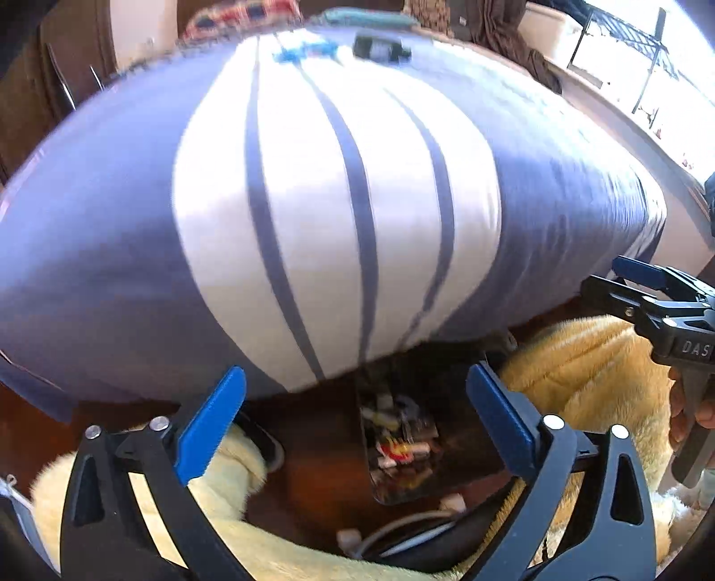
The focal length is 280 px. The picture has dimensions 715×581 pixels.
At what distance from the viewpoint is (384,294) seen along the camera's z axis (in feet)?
0.613

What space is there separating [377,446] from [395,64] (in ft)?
2.076

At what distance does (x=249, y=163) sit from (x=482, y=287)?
202 mm

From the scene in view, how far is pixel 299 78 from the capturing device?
209 millimetres

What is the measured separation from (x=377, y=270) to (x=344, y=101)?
0.125 meters

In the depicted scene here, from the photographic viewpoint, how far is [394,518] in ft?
1.275

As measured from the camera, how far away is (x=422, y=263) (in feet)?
0.568

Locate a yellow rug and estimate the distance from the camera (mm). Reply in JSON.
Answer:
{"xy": [581, 371], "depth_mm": 292}

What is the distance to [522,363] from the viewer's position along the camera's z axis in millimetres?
378

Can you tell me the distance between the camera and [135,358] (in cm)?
16.0

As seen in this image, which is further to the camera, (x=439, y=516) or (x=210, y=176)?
(x=439, y=516)

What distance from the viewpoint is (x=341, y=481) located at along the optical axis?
1.425 ft

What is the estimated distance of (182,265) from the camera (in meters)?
0.129

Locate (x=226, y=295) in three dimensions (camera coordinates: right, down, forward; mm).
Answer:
(-76, 4, 147)

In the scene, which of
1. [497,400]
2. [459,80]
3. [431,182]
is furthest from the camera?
[459,80]

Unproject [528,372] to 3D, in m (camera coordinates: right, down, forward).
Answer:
(0.268, 0.132, 0.360)

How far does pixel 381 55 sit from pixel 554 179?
28.2 cm

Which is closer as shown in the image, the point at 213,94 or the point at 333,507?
the point at 213,94
